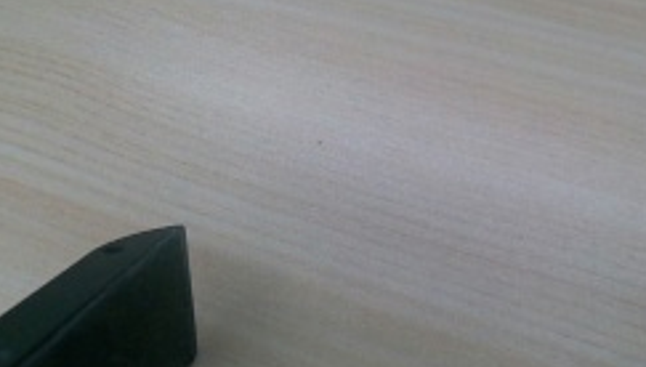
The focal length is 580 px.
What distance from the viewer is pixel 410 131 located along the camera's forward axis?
11.6cm

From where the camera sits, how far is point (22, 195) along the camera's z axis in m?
0.122

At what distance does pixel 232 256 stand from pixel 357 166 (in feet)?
0.095

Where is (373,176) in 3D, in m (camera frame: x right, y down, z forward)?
(0.010, -0.001, 0.113)

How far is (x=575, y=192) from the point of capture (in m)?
0.105

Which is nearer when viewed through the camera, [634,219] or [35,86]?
[634,219]

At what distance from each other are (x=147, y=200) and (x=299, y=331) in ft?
0.132

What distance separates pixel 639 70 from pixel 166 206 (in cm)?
10.1

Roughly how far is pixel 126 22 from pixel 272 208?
6.1 centimetres

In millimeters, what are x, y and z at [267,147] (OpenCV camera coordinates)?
(-11, -7, 119)

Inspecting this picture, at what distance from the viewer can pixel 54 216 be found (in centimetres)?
11.9

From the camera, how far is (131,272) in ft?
0.232

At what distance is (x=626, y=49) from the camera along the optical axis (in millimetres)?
118

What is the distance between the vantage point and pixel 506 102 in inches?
4.57

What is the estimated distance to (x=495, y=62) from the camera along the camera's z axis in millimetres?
121

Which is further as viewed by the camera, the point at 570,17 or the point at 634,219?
the point at 570,17

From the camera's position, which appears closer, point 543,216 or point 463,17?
point 543,216

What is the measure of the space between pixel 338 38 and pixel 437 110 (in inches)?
1.14

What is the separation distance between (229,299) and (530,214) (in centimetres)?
5.7

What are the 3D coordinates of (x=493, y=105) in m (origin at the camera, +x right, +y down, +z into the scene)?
(0.035, -0.016, 0.116)

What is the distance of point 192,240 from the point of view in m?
0.113
